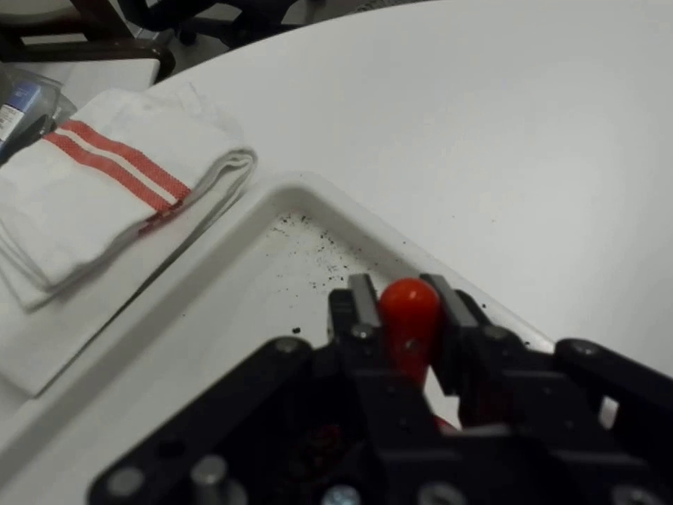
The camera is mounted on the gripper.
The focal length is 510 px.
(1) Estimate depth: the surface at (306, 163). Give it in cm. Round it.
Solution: 35
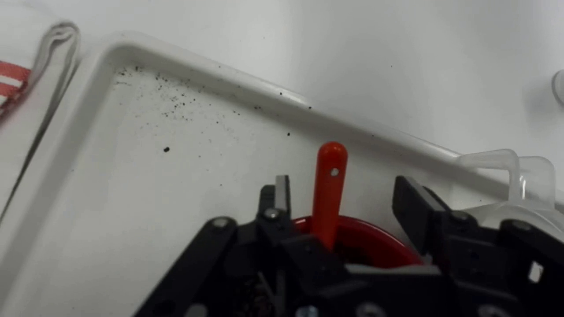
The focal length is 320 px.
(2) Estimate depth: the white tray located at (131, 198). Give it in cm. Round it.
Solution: 25
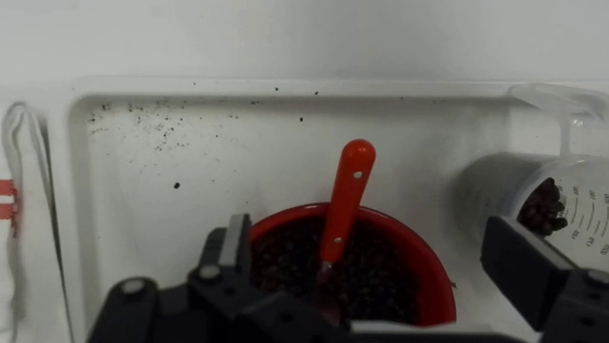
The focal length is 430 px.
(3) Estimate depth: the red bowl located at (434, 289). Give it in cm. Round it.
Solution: 26
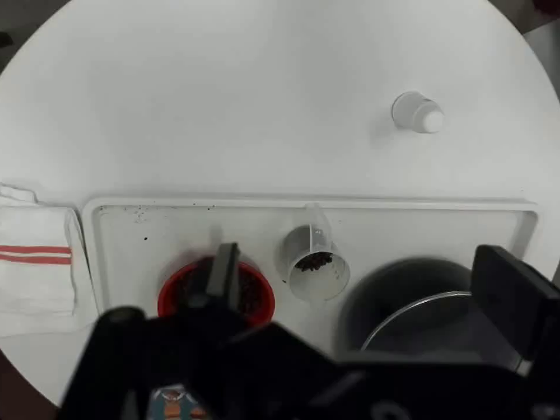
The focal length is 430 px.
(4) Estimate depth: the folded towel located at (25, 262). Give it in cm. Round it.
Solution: 55
